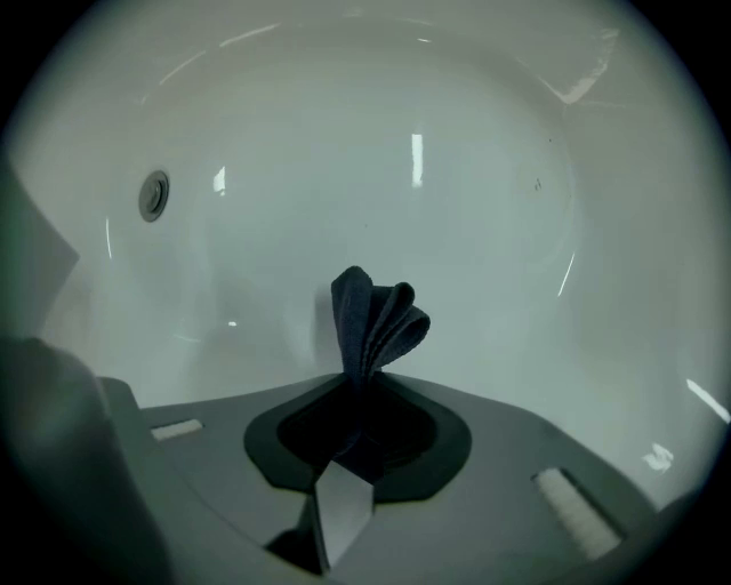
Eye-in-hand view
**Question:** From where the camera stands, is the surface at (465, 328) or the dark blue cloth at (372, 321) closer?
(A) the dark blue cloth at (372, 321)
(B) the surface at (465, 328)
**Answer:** (A)

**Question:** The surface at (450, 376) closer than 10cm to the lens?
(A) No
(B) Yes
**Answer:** (A)

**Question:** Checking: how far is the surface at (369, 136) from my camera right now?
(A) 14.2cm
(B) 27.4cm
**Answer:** (A)

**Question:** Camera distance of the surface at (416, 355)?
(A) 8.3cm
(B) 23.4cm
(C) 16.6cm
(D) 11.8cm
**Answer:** (C)

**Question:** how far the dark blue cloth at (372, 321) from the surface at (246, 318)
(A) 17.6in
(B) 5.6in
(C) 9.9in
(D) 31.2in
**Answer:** (B)

